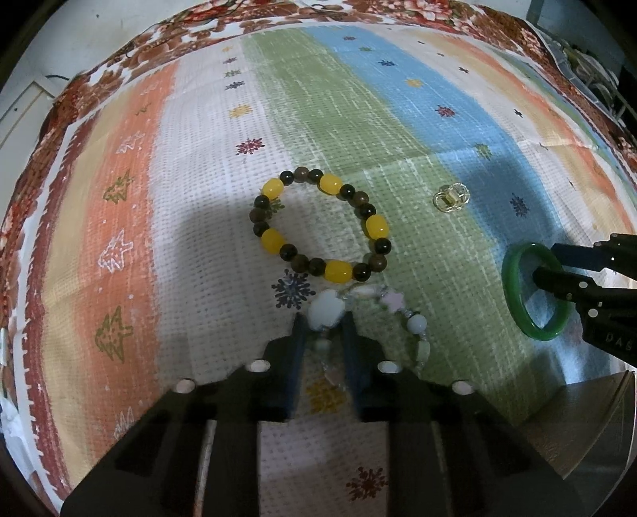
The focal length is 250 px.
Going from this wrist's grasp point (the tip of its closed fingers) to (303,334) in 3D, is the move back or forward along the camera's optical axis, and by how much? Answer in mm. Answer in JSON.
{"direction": "back", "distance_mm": 26}

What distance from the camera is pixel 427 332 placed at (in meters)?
0.119

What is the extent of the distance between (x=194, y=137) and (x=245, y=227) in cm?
11.8

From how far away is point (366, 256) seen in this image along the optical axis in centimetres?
13.4

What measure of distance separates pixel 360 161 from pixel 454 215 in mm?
75

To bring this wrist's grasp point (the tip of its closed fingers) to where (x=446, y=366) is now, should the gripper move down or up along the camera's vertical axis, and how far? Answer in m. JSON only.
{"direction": "down", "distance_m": 0.022}

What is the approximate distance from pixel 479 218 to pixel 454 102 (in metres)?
0.158

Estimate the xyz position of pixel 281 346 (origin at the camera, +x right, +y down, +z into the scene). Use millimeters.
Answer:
(-17, 34, 92)

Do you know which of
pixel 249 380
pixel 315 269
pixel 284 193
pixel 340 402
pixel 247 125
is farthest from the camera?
pixel 247 125

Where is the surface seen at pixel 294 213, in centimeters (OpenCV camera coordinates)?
(-1.8, -3.0, 14.7)

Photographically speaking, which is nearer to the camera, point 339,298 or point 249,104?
point 339,298

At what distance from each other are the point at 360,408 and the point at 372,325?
59mm

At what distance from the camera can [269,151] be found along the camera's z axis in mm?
166

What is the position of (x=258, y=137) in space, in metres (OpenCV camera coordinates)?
(-0.052, -0.101, 0.173)

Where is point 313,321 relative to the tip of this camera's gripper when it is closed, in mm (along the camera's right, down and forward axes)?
(-5, -6, -14)

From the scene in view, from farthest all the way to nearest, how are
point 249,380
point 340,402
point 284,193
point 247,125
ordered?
1. point 247,125
2. point 284,193
3. point 340,402
4. point 249,380

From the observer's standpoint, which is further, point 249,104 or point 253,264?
point 249,104

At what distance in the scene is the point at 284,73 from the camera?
0.709 feet

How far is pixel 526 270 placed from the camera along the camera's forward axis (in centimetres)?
13.0

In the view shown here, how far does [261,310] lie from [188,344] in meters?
0.048

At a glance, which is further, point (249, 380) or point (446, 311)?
point (446, 311)

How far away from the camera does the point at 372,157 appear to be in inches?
6.41

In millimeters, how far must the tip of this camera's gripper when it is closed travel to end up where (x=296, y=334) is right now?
32

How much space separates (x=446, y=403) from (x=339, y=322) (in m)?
0.066

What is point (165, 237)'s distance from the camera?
0.465 feet

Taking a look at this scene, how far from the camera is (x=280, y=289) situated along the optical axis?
129 millimetres

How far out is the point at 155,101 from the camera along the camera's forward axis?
0.713 ft
